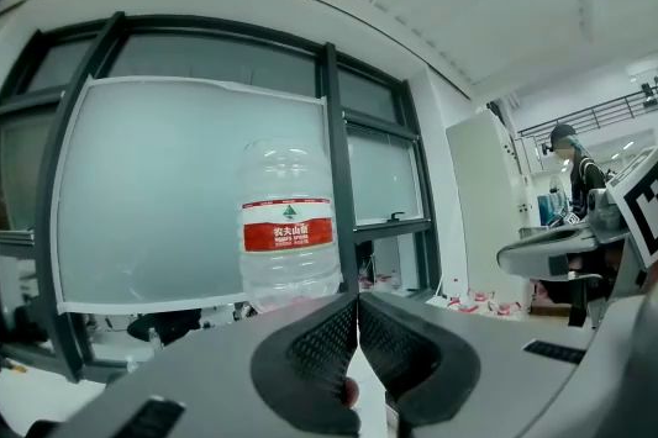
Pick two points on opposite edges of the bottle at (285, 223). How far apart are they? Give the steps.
Physical size ≈ 20.0 cm
Endpoints: (240, 227), (333, 219)
Size in the image = √((333 - 240)² + (227 - 219)²) = 93 px
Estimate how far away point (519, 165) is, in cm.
157.5
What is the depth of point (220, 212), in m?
0.791
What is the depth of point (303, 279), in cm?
35.3
